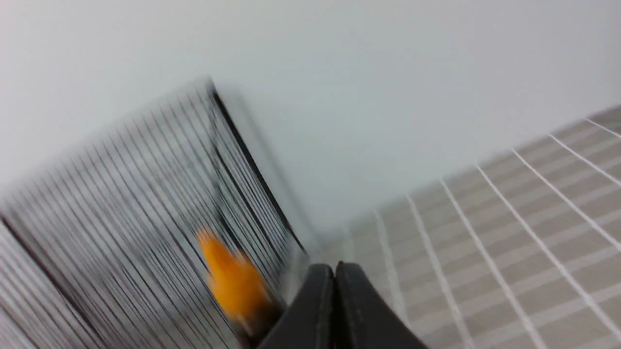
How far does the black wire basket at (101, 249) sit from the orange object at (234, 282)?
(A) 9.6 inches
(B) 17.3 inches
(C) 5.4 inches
B

